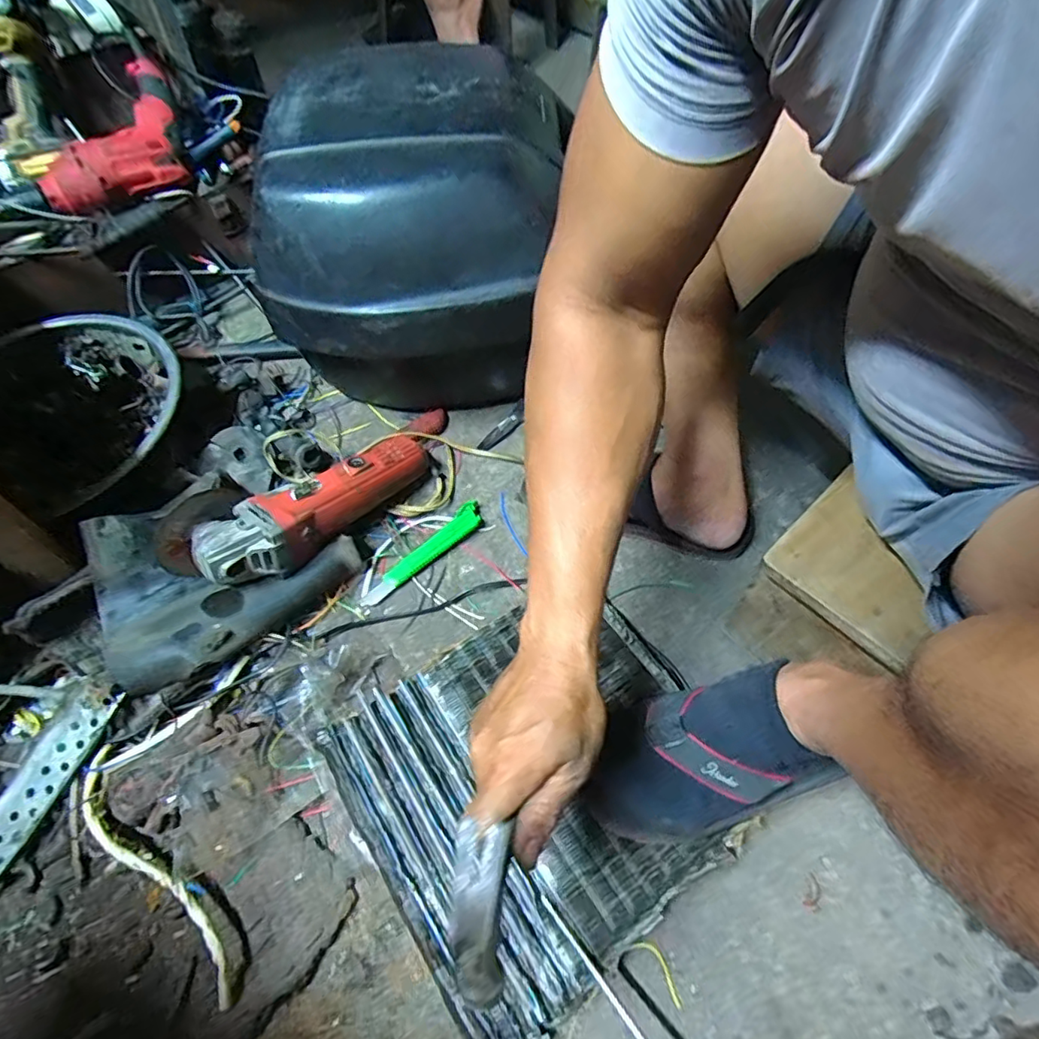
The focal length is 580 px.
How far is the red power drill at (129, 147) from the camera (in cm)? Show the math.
Edge pixels: (36, 184), (176, 141)
Real size ≈ 19.5 cm
Size in the image = √((176 − 36)² + (184 − 141)²) = 146 px
Depth = focal length × real size / size in the image = 580 × 19.5 / 146 = 77.5 cm
